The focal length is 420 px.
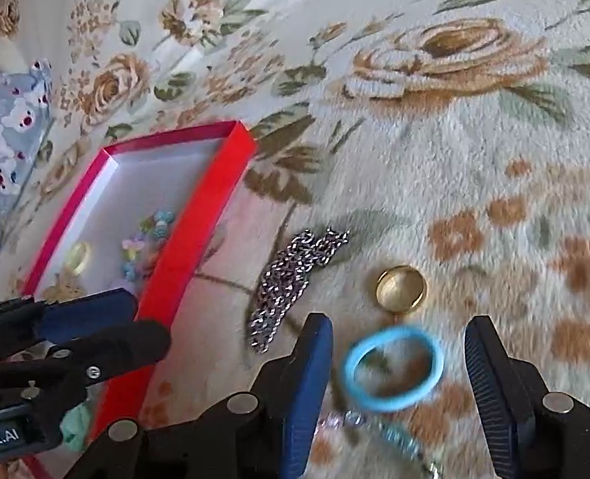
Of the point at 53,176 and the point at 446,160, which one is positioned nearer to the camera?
the point at 446,160

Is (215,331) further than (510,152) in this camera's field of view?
Yes

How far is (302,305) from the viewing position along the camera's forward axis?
0.670 feet

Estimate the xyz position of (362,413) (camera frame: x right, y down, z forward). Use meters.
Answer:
(0.024, 0.068, 0.151)

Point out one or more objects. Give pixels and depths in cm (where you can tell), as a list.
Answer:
- blue ring (394,367)
- box (199,214): 26.2 cm

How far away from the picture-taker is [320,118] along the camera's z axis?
28.9 cm

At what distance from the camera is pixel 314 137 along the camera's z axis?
0.281 meters

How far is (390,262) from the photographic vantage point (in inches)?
7.42

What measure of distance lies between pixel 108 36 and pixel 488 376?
0.692 m

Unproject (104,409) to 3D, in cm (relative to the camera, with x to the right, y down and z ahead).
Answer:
(-11.1, 9.3, 20.1)

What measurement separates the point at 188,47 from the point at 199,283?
40.4 centimetres

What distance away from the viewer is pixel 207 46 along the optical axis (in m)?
0.505

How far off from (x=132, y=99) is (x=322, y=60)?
1.121ft

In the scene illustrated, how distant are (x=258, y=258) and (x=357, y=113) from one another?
115mm

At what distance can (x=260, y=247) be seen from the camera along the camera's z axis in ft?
0.815

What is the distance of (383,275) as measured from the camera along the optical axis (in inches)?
7.28

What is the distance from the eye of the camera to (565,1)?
222 mm
